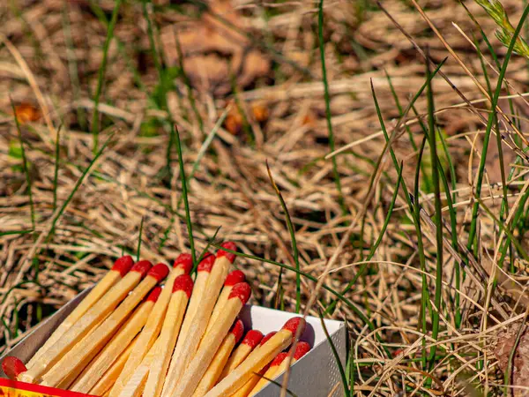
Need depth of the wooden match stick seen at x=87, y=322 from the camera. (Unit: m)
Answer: approximately 0.142 meters
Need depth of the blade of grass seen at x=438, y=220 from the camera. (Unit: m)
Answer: approximately 0.130 meters
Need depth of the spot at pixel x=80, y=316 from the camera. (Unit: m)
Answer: approximately 0.146 meters
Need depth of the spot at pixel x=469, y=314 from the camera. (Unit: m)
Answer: approximately 0.152 meters
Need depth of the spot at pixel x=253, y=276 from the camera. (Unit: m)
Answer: approximately 0.188 meters
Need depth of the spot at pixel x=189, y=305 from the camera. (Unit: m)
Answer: approximately 0.144 meters
